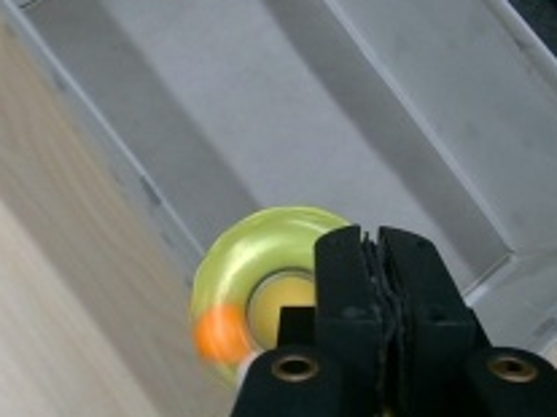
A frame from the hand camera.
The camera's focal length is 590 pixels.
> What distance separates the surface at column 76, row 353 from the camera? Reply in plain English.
It's 485mm away.
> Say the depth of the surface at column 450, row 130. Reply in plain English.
It's 543mm away.
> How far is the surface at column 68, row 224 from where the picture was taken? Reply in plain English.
The depth is 508mm.
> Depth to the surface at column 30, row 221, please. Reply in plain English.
It's roughly 505mm from the lens.
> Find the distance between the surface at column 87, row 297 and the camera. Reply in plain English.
Maybe 496mm.
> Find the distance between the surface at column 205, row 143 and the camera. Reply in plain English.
I'd estimate 536mm.
